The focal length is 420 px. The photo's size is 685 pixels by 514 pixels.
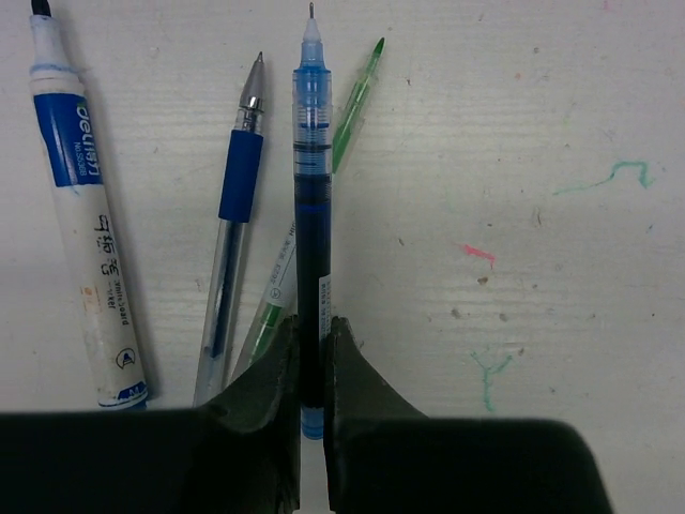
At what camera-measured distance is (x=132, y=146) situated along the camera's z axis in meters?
0.140

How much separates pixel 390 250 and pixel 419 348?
0.125 feet

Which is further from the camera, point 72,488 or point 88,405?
point 88,405

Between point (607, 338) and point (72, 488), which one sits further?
point (607, 338)

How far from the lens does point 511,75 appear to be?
14.1cm

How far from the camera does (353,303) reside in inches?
5.92

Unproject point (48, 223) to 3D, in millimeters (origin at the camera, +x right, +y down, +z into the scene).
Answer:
(-104, -13, 142)

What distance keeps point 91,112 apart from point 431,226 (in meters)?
0.122

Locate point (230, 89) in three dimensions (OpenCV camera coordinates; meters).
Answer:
(-0.040, -0.057, 0.138)

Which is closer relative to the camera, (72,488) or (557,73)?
(72,488)

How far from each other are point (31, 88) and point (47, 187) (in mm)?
32

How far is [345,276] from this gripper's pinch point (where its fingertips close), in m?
0.020

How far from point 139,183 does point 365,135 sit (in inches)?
3.11

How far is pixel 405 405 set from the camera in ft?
0.265

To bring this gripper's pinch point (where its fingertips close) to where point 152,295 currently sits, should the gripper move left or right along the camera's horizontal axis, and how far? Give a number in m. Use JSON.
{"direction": "left", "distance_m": 0.062}

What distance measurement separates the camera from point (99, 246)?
133mm

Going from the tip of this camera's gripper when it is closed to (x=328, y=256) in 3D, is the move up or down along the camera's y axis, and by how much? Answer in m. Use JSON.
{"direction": "up", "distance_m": 0.025}

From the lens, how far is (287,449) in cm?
9.1

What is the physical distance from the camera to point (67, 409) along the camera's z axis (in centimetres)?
15.2

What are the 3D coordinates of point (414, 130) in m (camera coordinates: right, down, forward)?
(0.022, -0.044, 0.142)

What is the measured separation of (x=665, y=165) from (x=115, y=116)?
192mm

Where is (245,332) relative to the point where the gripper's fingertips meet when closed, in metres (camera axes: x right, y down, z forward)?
(-0.029, 0.001, 0.001)

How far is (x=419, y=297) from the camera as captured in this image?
0.495 feet

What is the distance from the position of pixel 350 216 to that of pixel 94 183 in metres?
0.084

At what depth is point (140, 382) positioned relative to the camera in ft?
0.471
